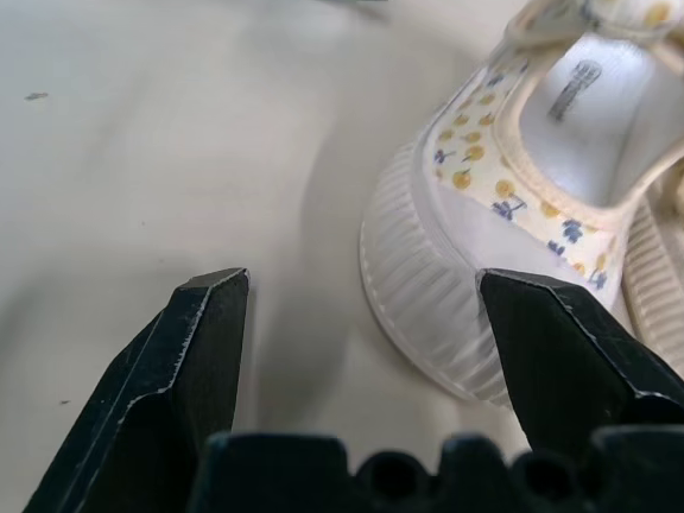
**Question:** Seen from the camera, which is farther off, pixel [337, 371] or pixel [515, 280]?
**Answer:** pixel [337, 371]

**Question:** Pixel [481, 159] or pixel [574, 368]: which one is nearer the camera?
**Answer:** pixel [574, 368]

**Question:** Give the 3D distance separating pixel [548, 203] and pixel [574, 368]. Give it in m. Digits only.
**Answer:** 0.054

**Question:** Could you estimate how far pixel [77, 261] is from the camera in m? Digits only.
**Answer:** 0.104

**Question:** Pixel [548, 203]: less than 0.17m from camera? Write 1 for yes and 0 for no.
**Answer:** 1

**Question:** Tell me how far into the scene pixel [314, 322] sits, measured from the camera. Give it in m. Digits only.
**Answer:** 0.115

**Question:** How far does pixel [314, 322] sit from pixel [515, 280] in m? Digits only.
**Answer:** 0.049

